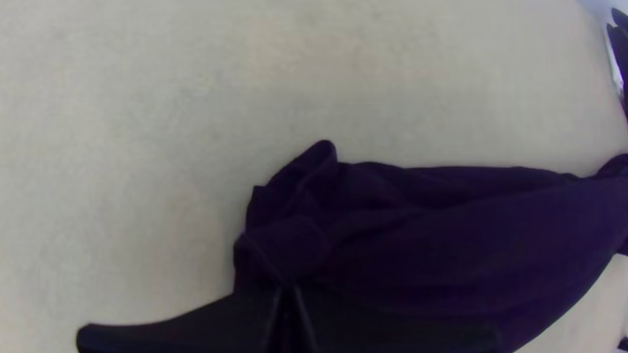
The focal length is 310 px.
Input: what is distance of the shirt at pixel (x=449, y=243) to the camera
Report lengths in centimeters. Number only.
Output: 15.0
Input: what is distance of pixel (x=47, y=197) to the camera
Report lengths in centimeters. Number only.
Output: 10.4
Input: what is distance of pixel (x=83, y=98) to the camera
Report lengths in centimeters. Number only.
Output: 11.4
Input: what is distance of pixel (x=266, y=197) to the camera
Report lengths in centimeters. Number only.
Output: 12.9
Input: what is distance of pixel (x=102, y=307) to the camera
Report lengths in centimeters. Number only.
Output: 10.7
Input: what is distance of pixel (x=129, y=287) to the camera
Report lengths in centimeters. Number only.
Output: 11.2
